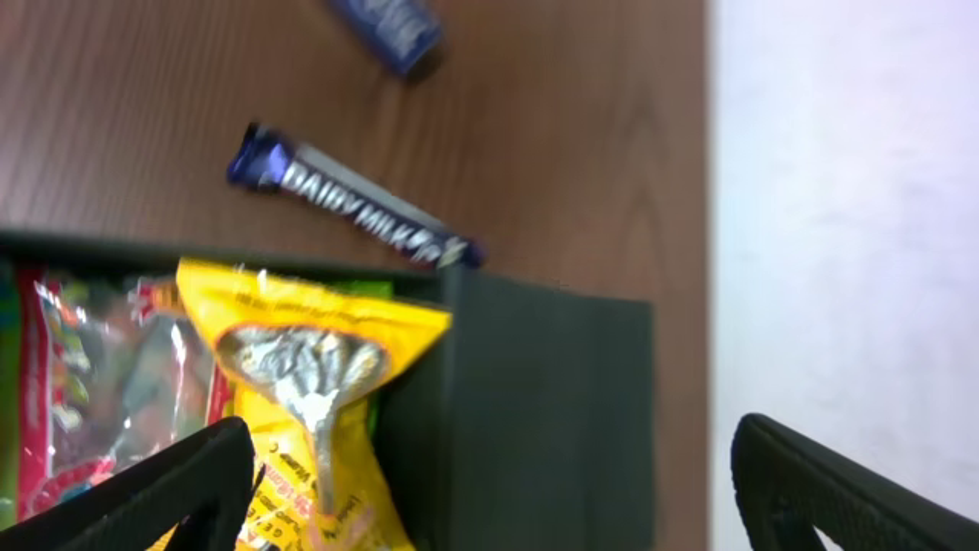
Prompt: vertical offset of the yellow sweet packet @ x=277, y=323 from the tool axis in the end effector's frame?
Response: Go 35 mm down.

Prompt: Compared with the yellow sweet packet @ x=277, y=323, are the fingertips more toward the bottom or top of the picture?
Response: The fingertips are nearer the bottom of the picture than the yellow sweet packet @ x=277, y=323.

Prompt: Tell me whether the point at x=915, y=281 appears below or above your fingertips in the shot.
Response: The point at x=915, y=281 appears above the fingertips in the shot.

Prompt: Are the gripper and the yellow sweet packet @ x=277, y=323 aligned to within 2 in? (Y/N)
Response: N.

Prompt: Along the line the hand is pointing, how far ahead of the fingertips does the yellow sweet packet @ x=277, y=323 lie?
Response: The yellow sweet packet @ x=277, y=323: 109 mm.

